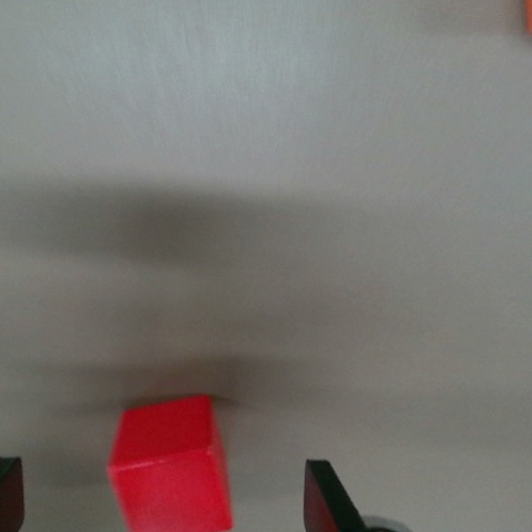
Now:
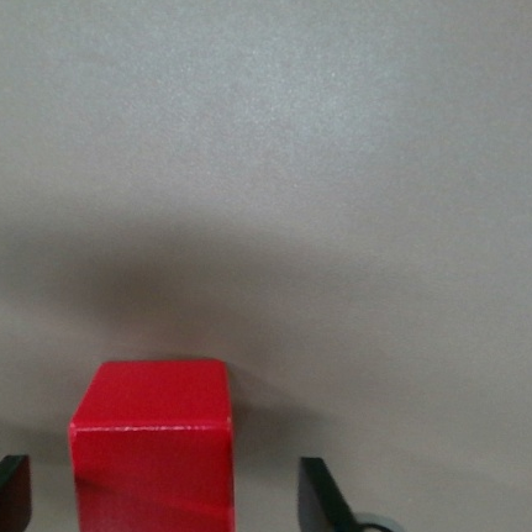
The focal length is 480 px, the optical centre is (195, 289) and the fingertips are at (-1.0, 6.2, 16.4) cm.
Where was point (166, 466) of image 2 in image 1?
[174, 486]
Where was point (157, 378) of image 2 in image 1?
[163, 418]
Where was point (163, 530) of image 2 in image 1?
[181, 526]
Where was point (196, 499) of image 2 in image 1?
[198, 502]
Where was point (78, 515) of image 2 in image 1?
[125, 526]
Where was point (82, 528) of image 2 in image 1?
out of view
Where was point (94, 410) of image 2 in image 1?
[122, 452]
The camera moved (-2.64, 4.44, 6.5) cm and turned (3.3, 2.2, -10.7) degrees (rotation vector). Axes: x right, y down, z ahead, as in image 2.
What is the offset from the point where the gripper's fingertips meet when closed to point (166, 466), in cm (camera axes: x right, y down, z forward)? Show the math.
In image 1: (174, 486)
Lens distortion: small
Without the rotation = (174, 486) rotated by (-3.3, -2.2, 10.7) degrees = (115, 510)
Parallax in x = 115 - 166 = -51 px
Pixels from centre = 115 - 195 = -80 px
Depth = (focal length * move right - pixels from centre * move ahead) / parallax = (480 * (-2.64) - (-80) * 6.5) / (-51) = (-1267.2 - (-520)) / (-51) = -747.2 / (-51) = 14.7 cm
Right of the camera = (x - centre x) * depth / focal length = (166 - 195) * 14.7 / 480 = -0.9 cm
Down from the camera = (y - centre y) * depth / focal length = (466 - 289) * 14.7 / 480 = 5.4 cm
From the fingertips = (right, down, depth) - fingertips = (-0.9, 5.4, 14.7) - (-1.0, 6.2, 16.4) = (0.1, -0.8, -1.7) cm
Between the fingers? yes
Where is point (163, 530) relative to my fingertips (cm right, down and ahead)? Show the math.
In image 1: (181, 526)
Lens distortion: small
Without the rotation = (181, 526) rotated by (-3.3, -2.2, 10.7) degrees = (114, 553)
Parallax in x = 114 - 163 = -49 px
Pixels from centre = 114 - 195 = -81 px
Depth = (focal length * move right - pixels from centre * move ahead) / parallax = (480 * (-2.64) - (-81) * 6.5) / (-49) = (-1267.2 - (-526.5)) / (-49) = -740.7 / (-49) = 15.1 cm
Right of the camera = (x - centre x) * depth / focal length = (163 - 195) * 15.1 / 480 = -1.0 cm
Down from the camera = (y - centre y) * depth / focal length = (530 - 289) * 15.1 / 480 = 7.6 cm
From the fingertips = (right, down, depth) - fingertips = (-1.0, 7.6, 15.1) - (-1.0, 6.2, 16.4) = (0.0, 1.4, -1.3) cm
Between the fingers? maybe
